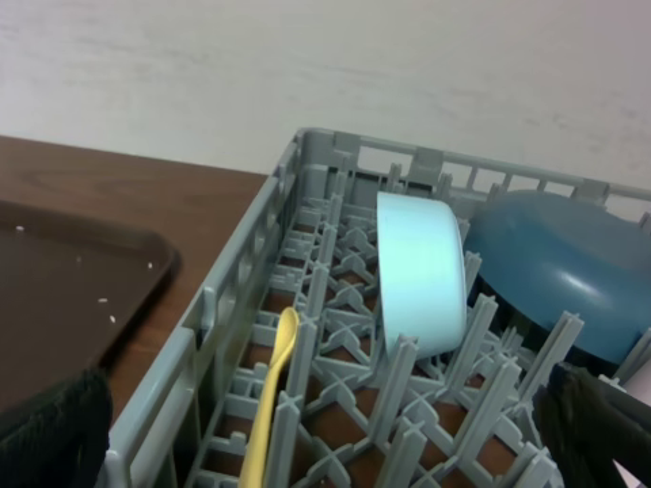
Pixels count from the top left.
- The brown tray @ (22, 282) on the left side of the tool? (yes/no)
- Yes.
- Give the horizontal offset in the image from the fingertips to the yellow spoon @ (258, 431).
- 3.4 centimetres left.
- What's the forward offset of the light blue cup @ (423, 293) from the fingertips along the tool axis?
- 14.4 centimetres.
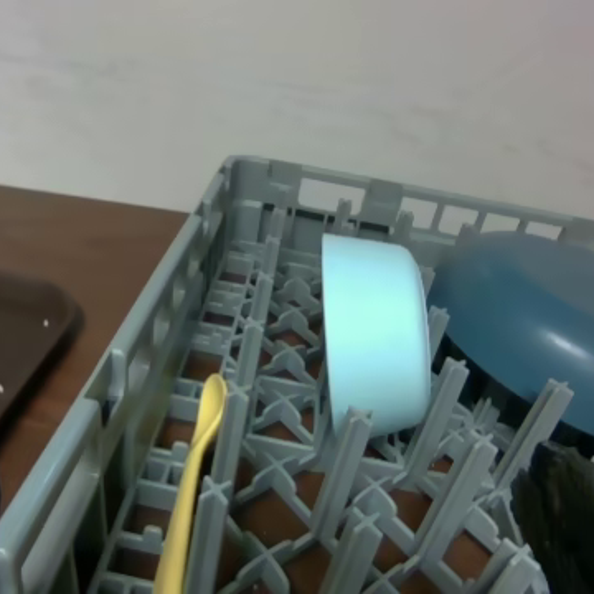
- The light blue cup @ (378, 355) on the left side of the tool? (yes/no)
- No.
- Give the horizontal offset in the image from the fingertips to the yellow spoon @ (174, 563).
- 3.3 centimetres left.
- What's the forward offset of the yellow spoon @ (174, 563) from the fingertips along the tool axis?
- 8.6 centimetres.
